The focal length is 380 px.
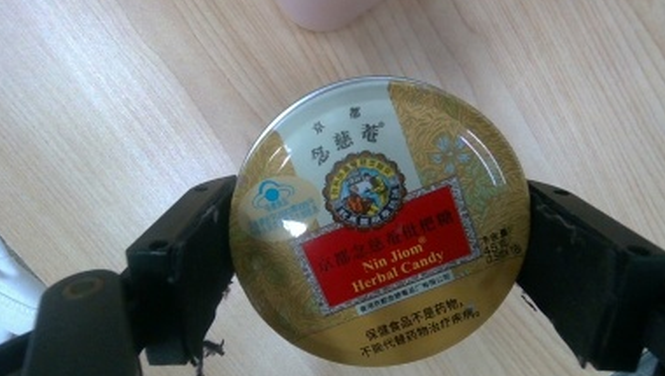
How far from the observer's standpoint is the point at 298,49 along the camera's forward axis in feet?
0.621

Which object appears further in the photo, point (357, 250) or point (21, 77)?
point (21, 77)

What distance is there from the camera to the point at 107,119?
0.185 meters

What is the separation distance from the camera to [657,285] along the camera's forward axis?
6.3cm

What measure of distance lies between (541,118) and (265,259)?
0.618 ft

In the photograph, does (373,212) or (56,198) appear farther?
(56,198)

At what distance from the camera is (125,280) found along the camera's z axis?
2.66 inches

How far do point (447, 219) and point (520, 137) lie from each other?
0.154 m

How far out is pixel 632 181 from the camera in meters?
0.220

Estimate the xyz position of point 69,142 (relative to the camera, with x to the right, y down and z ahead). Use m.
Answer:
(-0.129, -0.022, 0.185)

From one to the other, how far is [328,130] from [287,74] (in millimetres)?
125

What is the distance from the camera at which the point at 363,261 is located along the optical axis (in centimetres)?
8.2

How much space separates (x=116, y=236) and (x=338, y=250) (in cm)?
16.0

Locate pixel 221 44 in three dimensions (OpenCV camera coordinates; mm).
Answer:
(-54, -70, 185)

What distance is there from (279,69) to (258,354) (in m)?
0.154

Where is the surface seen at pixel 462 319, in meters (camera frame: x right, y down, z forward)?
(0.030, 0.030, 0.086)

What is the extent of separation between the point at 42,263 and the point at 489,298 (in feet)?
0.697

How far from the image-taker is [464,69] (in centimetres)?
19.9

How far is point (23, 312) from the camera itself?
0.780 feet

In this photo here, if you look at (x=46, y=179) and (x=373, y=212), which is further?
(x=46, y=179)

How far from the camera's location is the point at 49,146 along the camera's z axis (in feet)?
0.607

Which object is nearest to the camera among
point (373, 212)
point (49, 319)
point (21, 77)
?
point (49, 319)

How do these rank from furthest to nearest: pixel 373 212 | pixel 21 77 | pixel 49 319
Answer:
1. pixel 21 77
2. pixel 373 212
3. pixel 49 319
